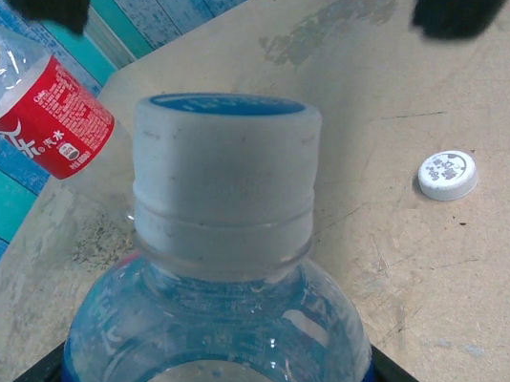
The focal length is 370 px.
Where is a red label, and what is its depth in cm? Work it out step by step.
Pixel: (59, 125)
Opposite edges: (28, 156), (87, 91)
Apparent size = √((87 − 28)² + (156 − 91)²) = 88 px
Actual size ≈ 6.5 cm
Distance = focal length × actual size ÷ apparent size = 370 × 6.5 ÷ 88 = 27.3 cm
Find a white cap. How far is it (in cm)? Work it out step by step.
Pixel: (448, 175)
Opposite edges: (442, 151), (453, 199)
Apparent size = √((453 − 442)² + (199 − 151)²) = 49 px
Actual size ≈ 3.0 cm
Distance = focal length × actual size ÷ apparent size = 370 × 3.0 ÷ 49 = 22.7 cm
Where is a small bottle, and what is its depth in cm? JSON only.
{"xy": [12, 84], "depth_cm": 24.3}
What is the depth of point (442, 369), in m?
0.174
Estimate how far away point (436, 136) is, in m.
0.248
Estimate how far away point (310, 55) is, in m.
0.392
